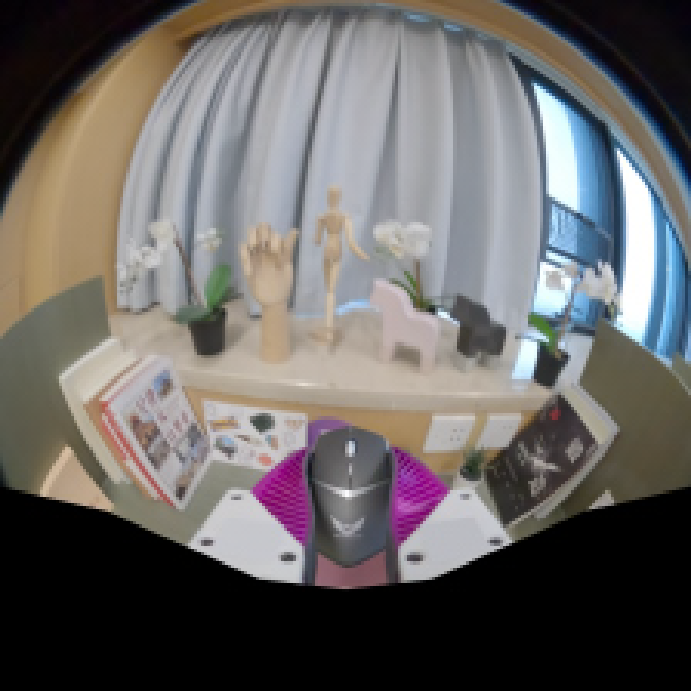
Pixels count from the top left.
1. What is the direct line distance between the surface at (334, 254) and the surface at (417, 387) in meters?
0.300
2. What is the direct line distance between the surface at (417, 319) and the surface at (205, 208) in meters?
0.621
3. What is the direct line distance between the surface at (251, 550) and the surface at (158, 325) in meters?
0.757
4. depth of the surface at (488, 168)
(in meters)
0.586
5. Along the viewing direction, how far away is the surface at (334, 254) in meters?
0.518
